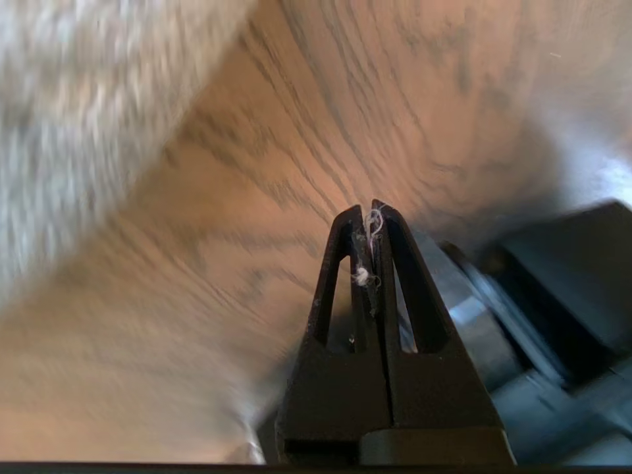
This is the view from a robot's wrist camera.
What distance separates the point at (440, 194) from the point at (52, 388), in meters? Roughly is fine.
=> The real-world distance between the point at (440, 194) and the point at (52, 388) is approximately 0.33 meters.
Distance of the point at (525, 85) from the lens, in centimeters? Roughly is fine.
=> Measured from the camera, the point at (525, 85) is 30 centimeters away.
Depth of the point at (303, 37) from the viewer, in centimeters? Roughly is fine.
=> From the viewpoint of this photo, the point at (303, 37) is 19 centimeters away.
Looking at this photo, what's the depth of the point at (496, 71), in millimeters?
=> The distance between the lens and the point at (496, 71) is 275 millimeters.
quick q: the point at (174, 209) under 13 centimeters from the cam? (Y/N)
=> N
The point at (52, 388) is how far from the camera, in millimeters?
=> Relative to the camera, the point at (52, 388) sits at a depth of 310 millimeters.
